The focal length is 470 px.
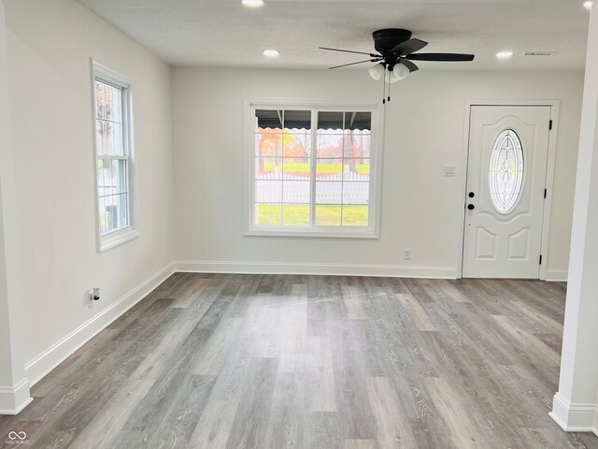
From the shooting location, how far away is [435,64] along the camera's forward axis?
5207mm

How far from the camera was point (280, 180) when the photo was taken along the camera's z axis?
5.98 metres

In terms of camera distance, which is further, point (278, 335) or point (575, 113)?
point (575, 113)

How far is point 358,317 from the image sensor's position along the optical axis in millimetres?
4324

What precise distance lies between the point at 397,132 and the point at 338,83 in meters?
0.94

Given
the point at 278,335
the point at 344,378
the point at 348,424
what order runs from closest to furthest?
the point at 348,424 → the point at 344,378 → the point at 278,335

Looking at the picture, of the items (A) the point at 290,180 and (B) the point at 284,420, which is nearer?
(B) the point at 284,420

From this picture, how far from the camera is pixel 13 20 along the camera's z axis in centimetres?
266

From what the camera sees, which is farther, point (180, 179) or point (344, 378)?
point (180, 179)

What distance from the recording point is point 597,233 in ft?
7.76

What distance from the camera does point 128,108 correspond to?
446 centimetres

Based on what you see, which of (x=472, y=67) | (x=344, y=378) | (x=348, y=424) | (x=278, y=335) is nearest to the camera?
(x=348, y=424)

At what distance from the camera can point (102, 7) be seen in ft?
11.4

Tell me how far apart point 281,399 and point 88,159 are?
233 cm

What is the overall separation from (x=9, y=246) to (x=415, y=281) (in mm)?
4467

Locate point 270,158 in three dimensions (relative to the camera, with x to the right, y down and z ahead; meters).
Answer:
(-0.36, -0.84, 5.95)

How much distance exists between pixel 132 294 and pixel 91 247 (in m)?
1.01

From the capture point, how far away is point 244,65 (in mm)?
5562

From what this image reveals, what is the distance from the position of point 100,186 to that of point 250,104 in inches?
94.6

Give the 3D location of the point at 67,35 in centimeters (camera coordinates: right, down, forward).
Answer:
(-162, -133, 328)

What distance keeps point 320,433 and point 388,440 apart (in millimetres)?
343

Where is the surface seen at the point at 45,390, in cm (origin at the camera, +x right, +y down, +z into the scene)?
(-153, 100, 280)

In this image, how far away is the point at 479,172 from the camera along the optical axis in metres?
5.79
